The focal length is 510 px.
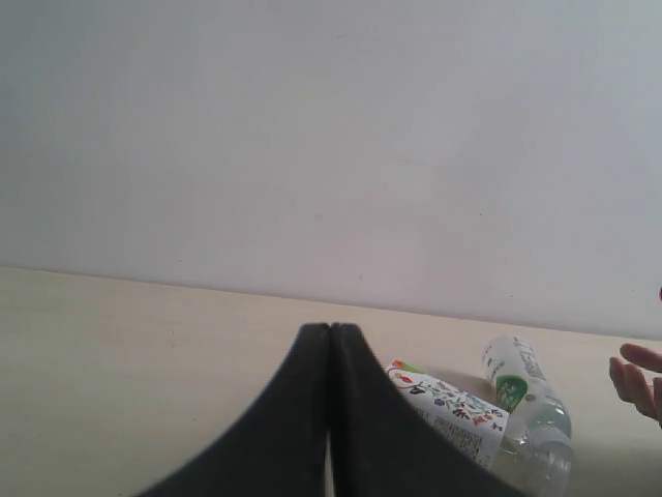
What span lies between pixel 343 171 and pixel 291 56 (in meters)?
0.159

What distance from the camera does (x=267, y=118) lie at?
0.640 metres

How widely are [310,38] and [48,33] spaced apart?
0.970ft

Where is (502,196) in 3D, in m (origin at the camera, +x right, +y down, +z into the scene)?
(0.243, -0.041, 0.719)

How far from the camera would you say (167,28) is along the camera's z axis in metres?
0.590

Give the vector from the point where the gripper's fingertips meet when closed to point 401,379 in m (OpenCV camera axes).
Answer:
(0.064, 0.107, 0.341)

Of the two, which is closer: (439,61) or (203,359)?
(203,359)

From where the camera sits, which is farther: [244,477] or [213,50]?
[213,50]

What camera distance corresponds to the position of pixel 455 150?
0.687 metres

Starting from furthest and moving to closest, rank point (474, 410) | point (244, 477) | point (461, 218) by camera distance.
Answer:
point (461, 218) > point (474, 410) > point (244, 477)

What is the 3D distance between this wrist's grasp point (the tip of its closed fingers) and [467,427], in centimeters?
35.3

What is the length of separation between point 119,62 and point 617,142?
65.8cm

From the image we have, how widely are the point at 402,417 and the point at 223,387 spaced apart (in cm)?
45.4

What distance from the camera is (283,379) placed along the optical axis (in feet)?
0.292

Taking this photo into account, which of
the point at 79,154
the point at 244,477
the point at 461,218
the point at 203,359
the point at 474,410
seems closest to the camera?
the point at 244,477

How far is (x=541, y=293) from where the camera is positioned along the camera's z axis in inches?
30.87

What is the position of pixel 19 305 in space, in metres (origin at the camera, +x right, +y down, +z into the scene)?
(-0.338, 0.087, 0.561)

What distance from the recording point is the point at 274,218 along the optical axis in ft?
2.251

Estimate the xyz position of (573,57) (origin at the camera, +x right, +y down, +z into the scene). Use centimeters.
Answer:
(31.6, -21.8, 66.5)

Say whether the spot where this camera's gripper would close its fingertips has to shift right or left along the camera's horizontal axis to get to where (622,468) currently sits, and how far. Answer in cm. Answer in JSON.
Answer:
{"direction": "right", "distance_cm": 28.9}

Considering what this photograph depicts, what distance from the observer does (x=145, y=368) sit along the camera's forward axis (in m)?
0.502

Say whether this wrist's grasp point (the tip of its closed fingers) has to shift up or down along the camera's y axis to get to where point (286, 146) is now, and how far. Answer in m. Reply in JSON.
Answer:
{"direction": "up", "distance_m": 0.134}

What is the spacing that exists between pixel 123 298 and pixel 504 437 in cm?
45.2

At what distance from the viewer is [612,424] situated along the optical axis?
58.6cm

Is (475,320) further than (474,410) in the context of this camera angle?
Yes

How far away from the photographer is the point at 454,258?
743mm

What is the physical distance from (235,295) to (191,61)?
30.5cm
